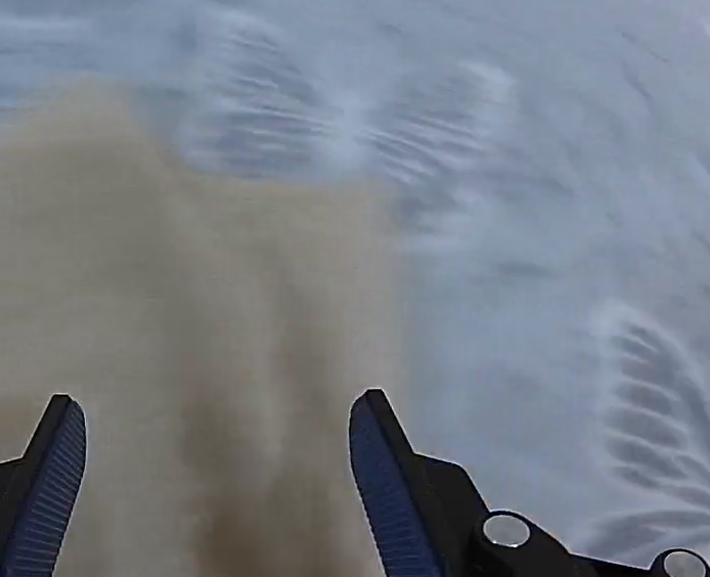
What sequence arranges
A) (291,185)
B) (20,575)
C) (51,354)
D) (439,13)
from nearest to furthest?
(20,575)
(51,354)
(291,185)
(439,13)

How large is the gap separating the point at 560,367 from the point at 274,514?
0.310 feet

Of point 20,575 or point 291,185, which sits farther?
point 291,185

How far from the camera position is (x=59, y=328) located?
0.18 metres

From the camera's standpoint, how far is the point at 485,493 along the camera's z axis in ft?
0.57

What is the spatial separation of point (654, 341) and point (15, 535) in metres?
0.19

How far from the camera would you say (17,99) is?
0.21m

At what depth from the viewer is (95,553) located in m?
0.16

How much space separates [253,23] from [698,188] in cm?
18.0

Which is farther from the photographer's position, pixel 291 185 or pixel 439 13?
pixel 439 13

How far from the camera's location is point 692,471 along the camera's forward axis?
0.588ft

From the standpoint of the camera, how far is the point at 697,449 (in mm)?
182

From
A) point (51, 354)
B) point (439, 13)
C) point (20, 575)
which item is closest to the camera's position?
point (20, 575)

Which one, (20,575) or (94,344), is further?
(94,344)

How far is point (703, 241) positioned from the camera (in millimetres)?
206

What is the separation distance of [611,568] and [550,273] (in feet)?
0.41

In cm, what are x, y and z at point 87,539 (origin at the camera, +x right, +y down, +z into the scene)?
(-7.3, 7.3, 15.9)

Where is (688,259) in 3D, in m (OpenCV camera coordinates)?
(0.119, -0.008, 0.203)

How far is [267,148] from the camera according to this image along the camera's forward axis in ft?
0.68

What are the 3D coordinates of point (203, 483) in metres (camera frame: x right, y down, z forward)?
(-0.041, 0.055, 0.169)

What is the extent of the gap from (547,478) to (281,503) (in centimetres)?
7.8

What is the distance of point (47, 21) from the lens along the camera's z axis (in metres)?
0.22

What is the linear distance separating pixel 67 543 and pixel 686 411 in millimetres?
195
